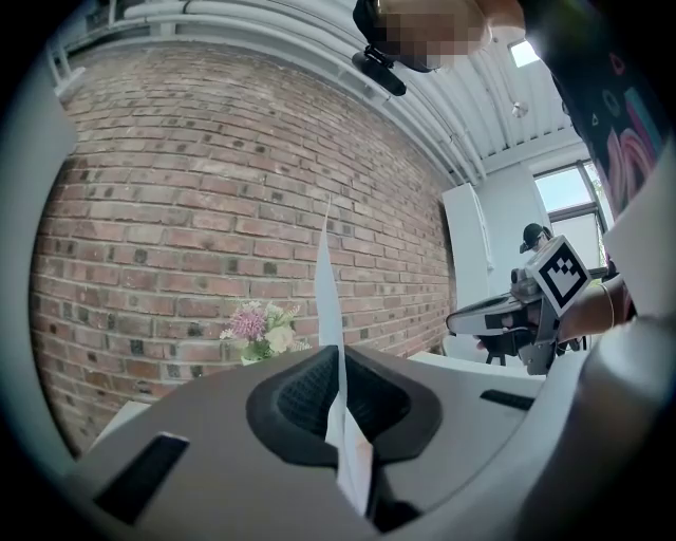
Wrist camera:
Operator: Report the depth value at the spot at (348, 340). No need to be exact. Use a full sentence.
Robot: The range from the camera to the spot at (348, 340) is 58 centimetres.
Operator: Who is nearer to the camera, the spot at (461, 320) or the spot at (471, 256)? Use a full sentence.
Robot: Measured from the camera, the closer of the spot at (461, 320) and the spot at (471, 256) is the spot at (461, 320).
Operator: Find the distance between the spot at (350, 339) and the camera. No need to be exact. Tell me briefly.
Robot: The spot at (350, 339) is at a depth of 58 centimetres.
Operator: Does the spot at (346, 278) or the spot at (479, 211) sit farther from the camera? Use a full sentence.
Robot: Between the spot at (479, 211) and the spot at (346, 278), the one that lies farther from the camera is the spot at (479, 211).
Operator: Give me the depth of the spot at (459, 268). No need to be exact. Tell me briefly.
Robot: The spot at (459, 268) sits 115 centimetres from the camera.
Operator: How far is the spot at (471, 256) away from the spot at (479, 211)? No need to be exact. Use a full sentence.
Robot: The Euclidean distance from the spot at (471, 256) to the spot at (479, 211) measures 39 centimetres.
Operator: The spot at (459, 268) is how far from the spot at (350, 339)? No need to be exact. Reply in plain English.
Robot: Straight-line distance, the spot at (350, 339) to the spot at (459, 268): 116 centimetres.
